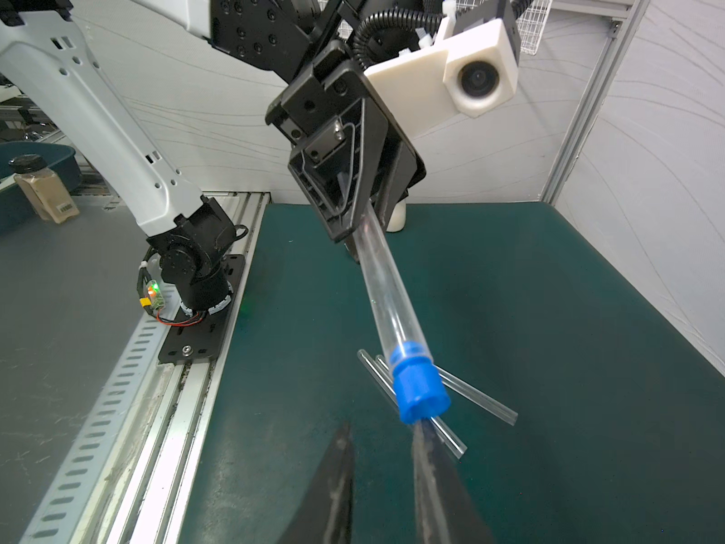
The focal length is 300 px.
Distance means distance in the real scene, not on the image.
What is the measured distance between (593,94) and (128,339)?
952 millimetres

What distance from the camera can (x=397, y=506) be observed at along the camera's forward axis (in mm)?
313

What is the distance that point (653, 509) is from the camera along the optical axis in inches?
12.51

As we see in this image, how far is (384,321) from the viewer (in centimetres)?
10.9

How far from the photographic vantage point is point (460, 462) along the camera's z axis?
0.345 meters

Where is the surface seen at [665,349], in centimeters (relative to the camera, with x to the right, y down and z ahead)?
(50.2, 11.9, 47.6)

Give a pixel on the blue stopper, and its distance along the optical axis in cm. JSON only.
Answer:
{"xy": [420, 390], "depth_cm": 9.0}

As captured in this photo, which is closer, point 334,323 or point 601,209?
point 334,323

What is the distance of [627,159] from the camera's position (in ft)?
1.861

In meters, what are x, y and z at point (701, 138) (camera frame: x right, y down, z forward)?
(0.539, -0.198, 0.446)

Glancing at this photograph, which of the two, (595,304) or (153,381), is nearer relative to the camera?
(153,381)

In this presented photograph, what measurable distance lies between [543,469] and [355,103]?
0.407 metres

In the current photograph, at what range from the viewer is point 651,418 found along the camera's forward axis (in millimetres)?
391

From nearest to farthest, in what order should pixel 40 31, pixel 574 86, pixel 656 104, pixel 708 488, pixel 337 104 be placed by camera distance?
pixel 337 104 < pixel 40 31 < pixel 708 488 < pixel 656 104 < pixel 574 86

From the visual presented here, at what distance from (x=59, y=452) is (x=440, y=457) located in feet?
1.446

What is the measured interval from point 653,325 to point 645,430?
0.223m

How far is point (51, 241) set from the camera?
0.572 m

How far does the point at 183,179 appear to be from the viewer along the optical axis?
38.5 cm
